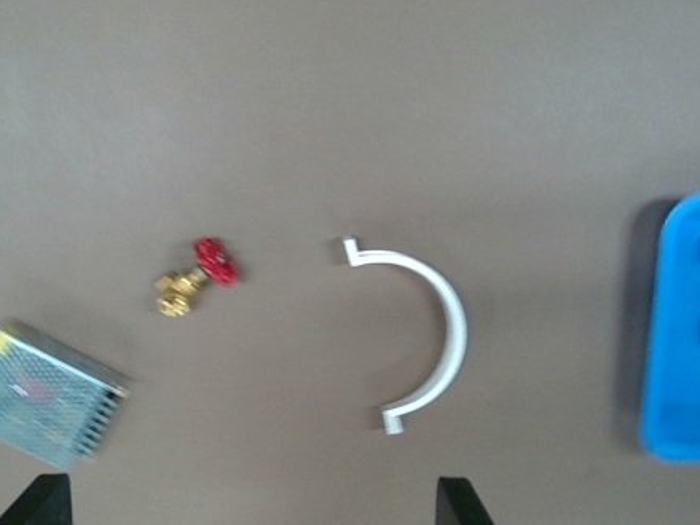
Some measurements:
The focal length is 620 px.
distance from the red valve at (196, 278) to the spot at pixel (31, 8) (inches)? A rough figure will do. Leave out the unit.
11
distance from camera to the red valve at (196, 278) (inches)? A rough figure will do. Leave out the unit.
22
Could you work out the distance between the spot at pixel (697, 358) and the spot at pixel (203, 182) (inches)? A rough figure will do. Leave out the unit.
21
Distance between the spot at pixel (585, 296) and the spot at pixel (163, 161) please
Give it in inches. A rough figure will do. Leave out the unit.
17
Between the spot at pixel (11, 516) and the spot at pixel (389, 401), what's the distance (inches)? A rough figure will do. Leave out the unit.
21
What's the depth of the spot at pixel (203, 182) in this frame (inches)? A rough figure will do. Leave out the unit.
23
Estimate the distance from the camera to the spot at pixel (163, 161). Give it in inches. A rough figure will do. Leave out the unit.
22
